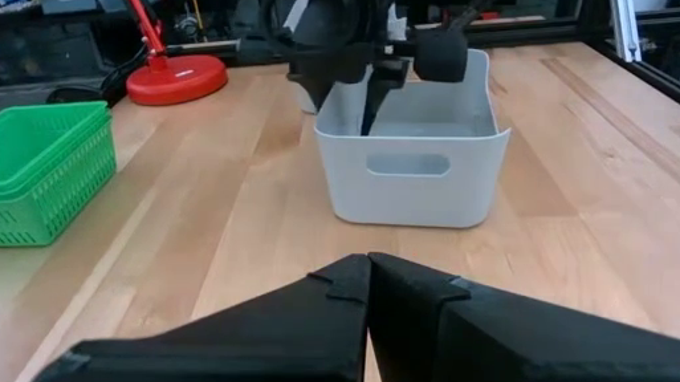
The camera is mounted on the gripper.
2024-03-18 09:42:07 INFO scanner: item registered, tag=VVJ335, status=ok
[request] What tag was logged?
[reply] VVJ335
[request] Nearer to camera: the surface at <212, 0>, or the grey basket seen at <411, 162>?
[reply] the grey basket seen at <411, 162>
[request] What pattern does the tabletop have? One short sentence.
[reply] It has a wood grain pattern in strips of different light brown shades.
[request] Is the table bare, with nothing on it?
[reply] No, it has things on it.
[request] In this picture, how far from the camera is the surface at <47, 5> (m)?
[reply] approximately 1.498 m
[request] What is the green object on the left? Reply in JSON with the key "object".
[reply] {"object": "plastic basket"}
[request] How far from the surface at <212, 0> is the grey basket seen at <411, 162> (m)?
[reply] approximately 2.647 m
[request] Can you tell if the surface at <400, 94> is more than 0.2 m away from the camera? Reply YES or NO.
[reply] YES
